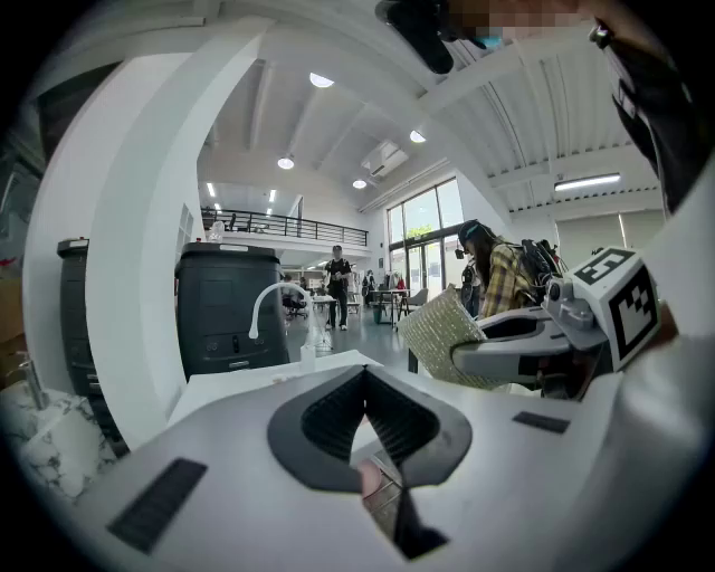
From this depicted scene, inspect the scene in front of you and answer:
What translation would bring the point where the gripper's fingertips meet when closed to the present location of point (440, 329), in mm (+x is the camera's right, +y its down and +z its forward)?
(67, -10, 35)

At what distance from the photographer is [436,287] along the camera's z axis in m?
5.135

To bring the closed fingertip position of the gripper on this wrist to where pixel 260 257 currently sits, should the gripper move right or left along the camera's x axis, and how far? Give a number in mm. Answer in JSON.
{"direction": "left", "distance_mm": 519}

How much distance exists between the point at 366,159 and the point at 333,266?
405.7cm

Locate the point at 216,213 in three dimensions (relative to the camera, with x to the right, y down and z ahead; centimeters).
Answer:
(-473.3, -226.9, 429.2)

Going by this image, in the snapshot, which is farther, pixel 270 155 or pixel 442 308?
pixel 270 155

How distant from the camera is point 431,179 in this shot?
175.27 inches

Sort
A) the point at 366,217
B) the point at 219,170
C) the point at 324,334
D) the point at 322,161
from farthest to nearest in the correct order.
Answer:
the point at 366,217
the point at 322,161
the point at 219,170
the point at 324,334

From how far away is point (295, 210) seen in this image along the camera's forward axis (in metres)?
5.895

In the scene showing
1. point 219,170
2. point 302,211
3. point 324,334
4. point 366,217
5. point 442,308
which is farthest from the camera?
point 366,217

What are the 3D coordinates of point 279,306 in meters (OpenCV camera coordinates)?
(-0.461, 0.136, 0.902)

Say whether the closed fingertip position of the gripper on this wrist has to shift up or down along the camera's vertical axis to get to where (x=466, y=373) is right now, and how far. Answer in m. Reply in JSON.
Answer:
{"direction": "down", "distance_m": 0.029}

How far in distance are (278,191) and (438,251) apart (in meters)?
5.834

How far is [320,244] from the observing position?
20.699 ft

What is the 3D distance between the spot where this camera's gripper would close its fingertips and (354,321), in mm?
3906

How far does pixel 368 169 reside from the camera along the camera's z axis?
214.12 inches

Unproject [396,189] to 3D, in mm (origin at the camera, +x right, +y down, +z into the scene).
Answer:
(1234, -3266, 5359)

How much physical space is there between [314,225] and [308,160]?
236.1cm

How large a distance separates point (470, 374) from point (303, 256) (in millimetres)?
6563

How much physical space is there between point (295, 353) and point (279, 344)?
4.794ft

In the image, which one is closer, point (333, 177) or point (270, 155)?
point (270, 155)

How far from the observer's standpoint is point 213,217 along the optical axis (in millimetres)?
4205

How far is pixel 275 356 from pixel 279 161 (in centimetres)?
582.6

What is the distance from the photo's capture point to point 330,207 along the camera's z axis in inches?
249.17

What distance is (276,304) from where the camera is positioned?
2.845ft

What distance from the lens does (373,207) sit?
668.0cm
